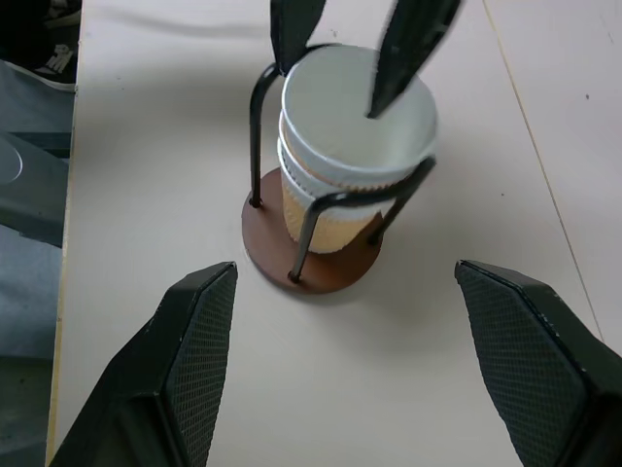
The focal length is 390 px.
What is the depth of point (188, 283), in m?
0.08
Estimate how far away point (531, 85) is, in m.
0.39
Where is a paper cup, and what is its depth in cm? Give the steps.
Location: (328, 82)
Opposite edges: (284, 117), (435, 117)
Apparent span = 435 - 284 = 151 px
Physical span ≈ 6.4 cm
Distance = focal length · physical span / apparent span = 390 · 6.4 / 151 = 16.5 cm
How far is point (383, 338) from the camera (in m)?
0.28
